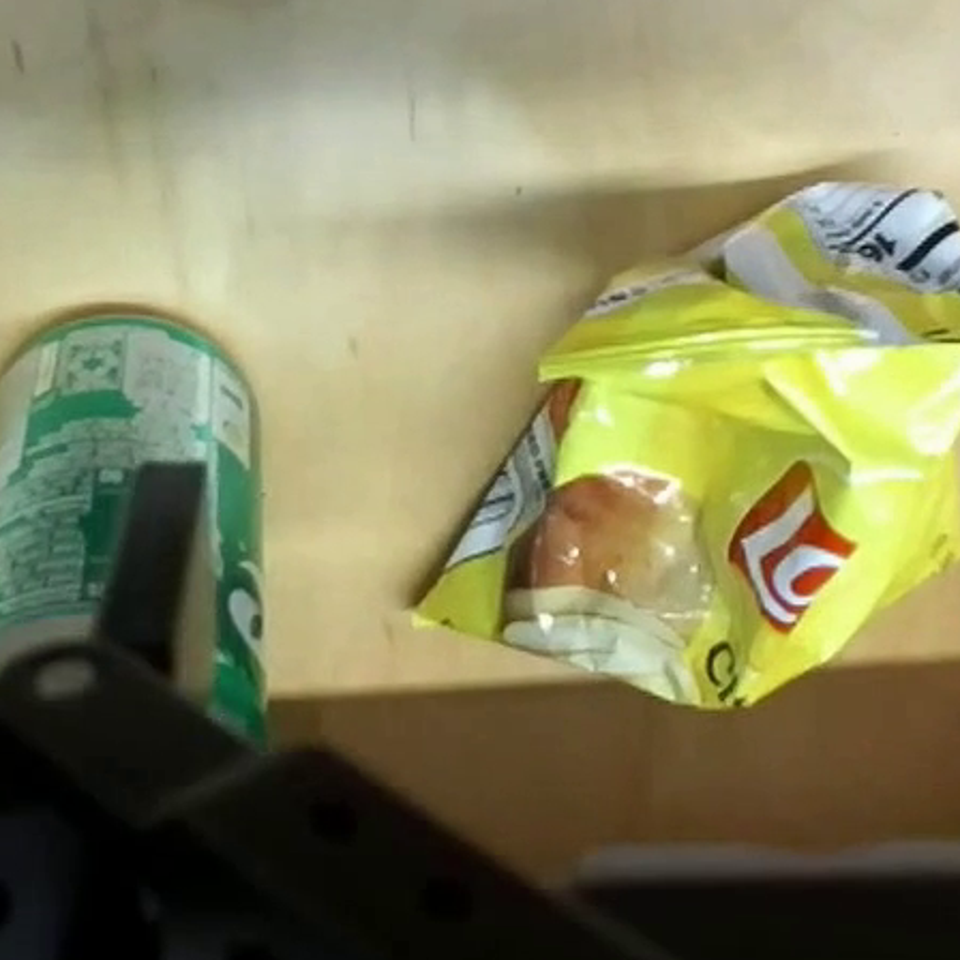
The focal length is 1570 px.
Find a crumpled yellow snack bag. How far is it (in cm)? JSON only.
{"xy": [772, 463], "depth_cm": 27.8}
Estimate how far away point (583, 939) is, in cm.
8.1
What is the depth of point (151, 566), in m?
0.133
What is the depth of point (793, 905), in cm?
9.4
